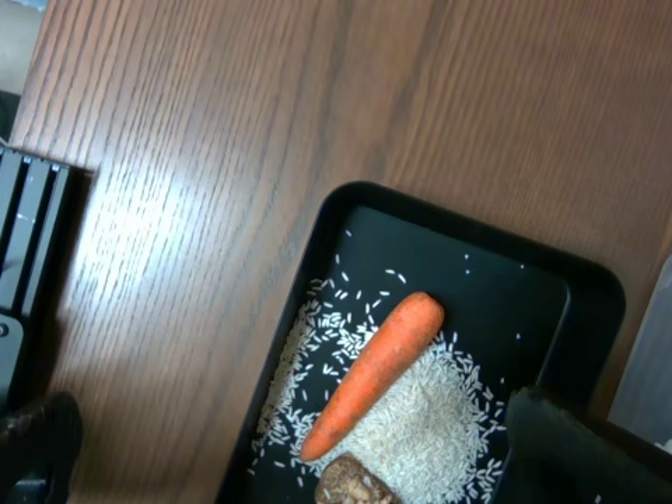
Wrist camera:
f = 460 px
The estimated depth of the surface at (x=167, y=296) from the camera is 12.0 inches.
Relative to the camera, the surface at (x=74, y=346) sits at a depth of 11.9 inches.
The surface at (x=158, y=244) has a depth from the camera of 11.9 inches.
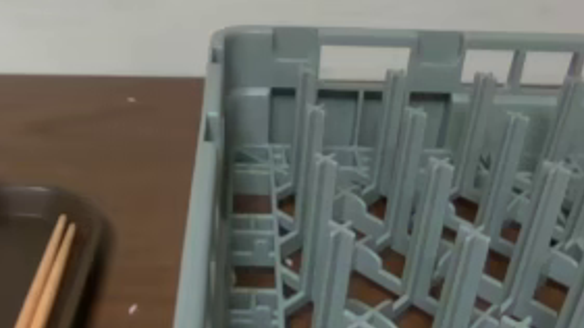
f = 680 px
The estimated depth of the surface at (x=158, y=246) from the camera is 15.5 inches.
Relative to the camera, the surface at (x=231, y=194) sits at a depth of 16.5 inches.
The surface at (x=503, y=30) has a depth from the camera of 24.5 inches.
